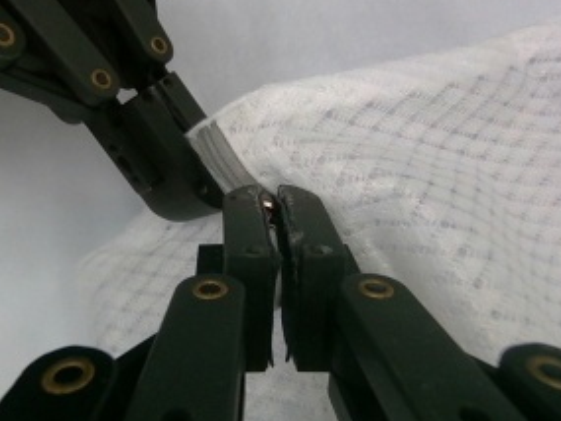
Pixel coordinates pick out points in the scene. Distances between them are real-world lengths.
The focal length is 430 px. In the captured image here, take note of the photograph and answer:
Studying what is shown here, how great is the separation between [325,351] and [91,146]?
14.5 cm

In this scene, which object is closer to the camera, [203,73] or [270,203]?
[270,203]

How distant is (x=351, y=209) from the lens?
0.339ft

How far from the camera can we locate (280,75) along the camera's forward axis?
17.8 centimetres

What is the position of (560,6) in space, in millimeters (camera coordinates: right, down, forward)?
(105, -77, 170)

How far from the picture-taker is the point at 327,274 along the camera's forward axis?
0.075m

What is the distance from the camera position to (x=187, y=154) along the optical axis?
0.378 ft

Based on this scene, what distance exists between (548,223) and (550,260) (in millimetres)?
12

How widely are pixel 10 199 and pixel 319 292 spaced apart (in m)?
0.158

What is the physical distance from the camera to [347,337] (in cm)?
6.9

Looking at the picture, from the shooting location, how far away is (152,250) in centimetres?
15.1

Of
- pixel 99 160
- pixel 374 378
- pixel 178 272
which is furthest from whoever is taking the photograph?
pixel 99 160

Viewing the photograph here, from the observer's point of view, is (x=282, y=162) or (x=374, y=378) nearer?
(x=374, y=378)

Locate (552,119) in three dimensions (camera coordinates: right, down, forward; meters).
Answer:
(0.089, -0.030, 0.149)

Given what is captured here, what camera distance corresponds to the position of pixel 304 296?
7.5 centimetres

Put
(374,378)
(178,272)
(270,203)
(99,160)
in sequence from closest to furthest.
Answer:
(374,378)
(270,203)
(178,272)
(99,160)

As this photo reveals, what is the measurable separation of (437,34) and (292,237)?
0.134 metres

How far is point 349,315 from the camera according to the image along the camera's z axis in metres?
0.068

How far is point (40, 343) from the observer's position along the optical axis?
143mm

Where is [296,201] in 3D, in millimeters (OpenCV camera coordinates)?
(3, -2, 91)

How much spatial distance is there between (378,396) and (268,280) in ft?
0.085

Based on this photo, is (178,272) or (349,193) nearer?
(349,193)
